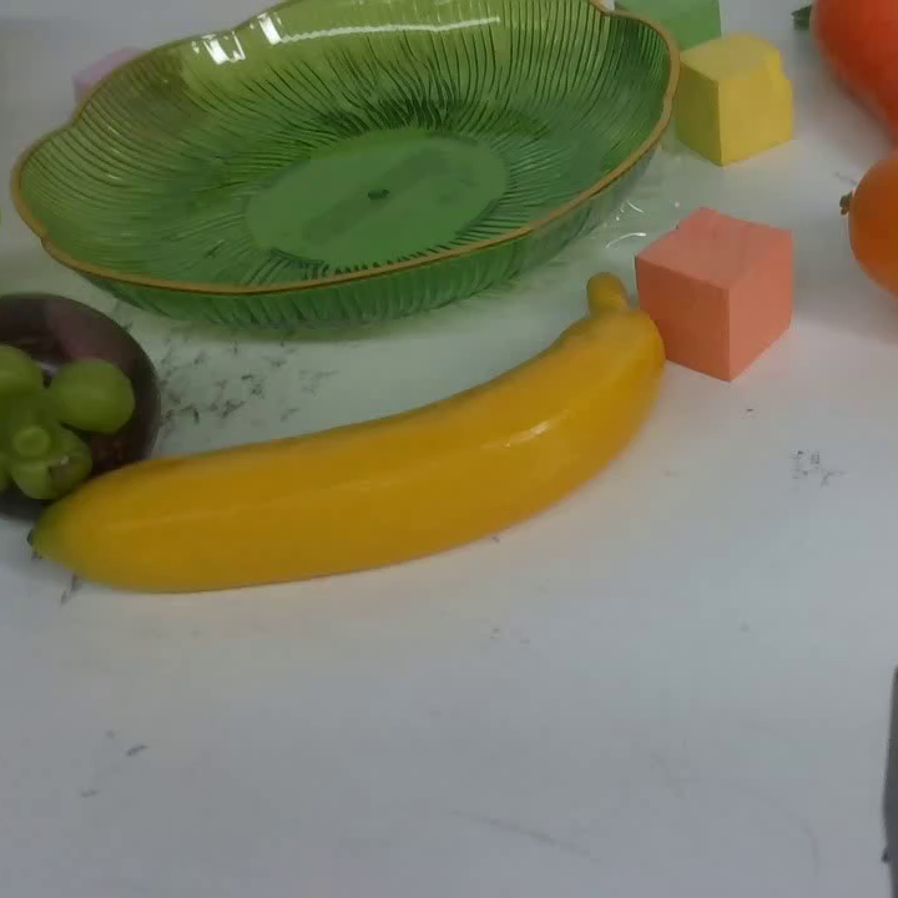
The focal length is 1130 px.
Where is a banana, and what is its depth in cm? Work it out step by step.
Location: (364, 479)
Edge pixels: (101, 584), (665, 357)
Span in pixels = sqrt((665 - 101)^2 + (584 - 357)^2) = 608 px
True span ≈ 16.2 cm
Distance from the camera = focal length * true span / span in pixels = 1130 * 16.2 / 608 = 30.1 cm
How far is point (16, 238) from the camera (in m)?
0.457
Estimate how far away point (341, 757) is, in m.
0.259
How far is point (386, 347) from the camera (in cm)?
37.6
